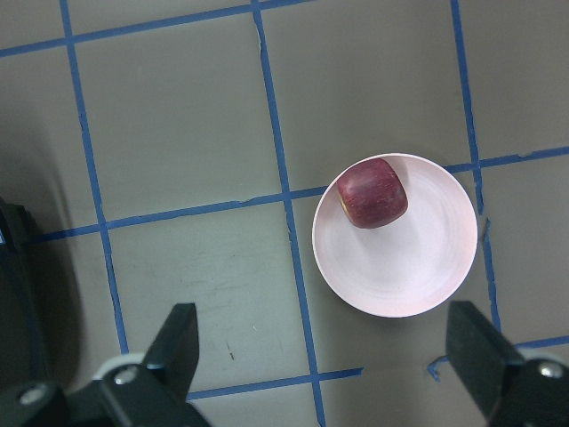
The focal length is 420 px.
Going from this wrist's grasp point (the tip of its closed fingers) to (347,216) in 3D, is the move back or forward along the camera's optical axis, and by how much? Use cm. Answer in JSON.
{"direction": "forward", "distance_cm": 35.3}

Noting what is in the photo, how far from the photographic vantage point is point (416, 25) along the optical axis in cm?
50.8

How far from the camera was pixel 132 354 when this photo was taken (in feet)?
1.756

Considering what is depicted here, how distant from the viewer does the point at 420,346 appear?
1.739 ft

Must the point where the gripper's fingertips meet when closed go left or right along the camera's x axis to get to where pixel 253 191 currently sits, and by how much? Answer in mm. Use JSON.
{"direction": "left", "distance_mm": 59}

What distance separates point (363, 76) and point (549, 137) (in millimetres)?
244

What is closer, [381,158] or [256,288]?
[381,158]

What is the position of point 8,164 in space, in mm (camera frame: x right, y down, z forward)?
(-358, -61, 524)

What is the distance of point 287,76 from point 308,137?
78mm

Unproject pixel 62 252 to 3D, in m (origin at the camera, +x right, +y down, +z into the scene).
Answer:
(-0.292, 0.051, 0.529)

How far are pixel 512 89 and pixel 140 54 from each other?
46.1cm

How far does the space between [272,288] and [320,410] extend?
6.71 inches

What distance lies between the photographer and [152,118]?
1.703ft

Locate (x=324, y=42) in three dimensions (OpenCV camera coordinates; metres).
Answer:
(0.041, -0.209, 0.511)

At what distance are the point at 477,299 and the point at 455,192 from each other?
0.468 ft

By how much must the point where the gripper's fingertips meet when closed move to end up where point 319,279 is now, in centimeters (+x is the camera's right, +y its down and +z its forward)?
(2.4, 4.7, 36.8)

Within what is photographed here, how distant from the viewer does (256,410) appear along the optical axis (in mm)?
538

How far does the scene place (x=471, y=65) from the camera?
510 millimetres

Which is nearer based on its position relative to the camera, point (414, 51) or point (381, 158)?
point (381, 158)

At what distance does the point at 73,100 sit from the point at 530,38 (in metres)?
0.570

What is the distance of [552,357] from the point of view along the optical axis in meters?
0.529

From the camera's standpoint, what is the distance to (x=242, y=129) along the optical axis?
518 mm

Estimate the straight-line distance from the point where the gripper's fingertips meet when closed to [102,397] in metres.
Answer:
0.086

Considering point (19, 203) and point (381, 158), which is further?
point (19, 203)

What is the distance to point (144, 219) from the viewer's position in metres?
0.526
